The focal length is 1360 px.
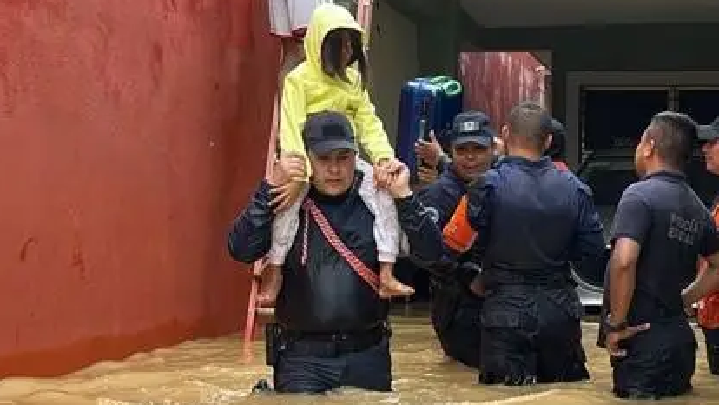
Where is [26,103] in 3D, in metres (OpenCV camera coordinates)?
(-1.37, -0.41, 5.97)

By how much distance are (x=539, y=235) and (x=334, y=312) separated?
1.08 meters

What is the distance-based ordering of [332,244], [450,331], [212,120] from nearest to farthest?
1. [332,244]
2. [450,331]
3. [212,120]

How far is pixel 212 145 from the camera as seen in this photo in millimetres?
8197

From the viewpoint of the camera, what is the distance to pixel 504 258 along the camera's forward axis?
5.90m

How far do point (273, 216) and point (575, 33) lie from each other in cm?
1205

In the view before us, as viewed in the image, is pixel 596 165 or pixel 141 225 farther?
pixel 596 165

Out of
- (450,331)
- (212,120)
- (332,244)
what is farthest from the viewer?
(212,120)

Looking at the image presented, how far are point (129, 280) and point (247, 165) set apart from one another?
187cm

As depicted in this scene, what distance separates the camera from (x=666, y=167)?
578cm

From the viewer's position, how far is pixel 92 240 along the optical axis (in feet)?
21.6

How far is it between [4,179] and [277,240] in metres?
1.25

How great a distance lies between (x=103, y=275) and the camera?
670cm

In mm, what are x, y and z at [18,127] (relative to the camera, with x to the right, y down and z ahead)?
(-1387, -301, 5879)

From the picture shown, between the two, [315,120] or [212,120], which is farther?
[212,120]

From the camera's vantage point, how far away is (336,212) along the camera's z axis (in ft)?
17.4

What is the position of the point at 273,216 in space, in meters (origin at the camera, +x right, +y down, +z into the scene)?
(-0.32, 0.05, 5.22)

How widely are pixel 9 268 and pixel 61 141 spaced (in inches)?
29.9

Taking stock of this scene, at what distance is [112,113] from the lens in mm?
6831

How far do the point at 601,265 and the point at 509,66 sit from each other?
48.1 ft

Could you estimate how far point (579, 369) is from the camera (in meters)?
6.18

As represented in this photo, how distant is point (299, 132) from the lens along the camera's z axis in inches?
240
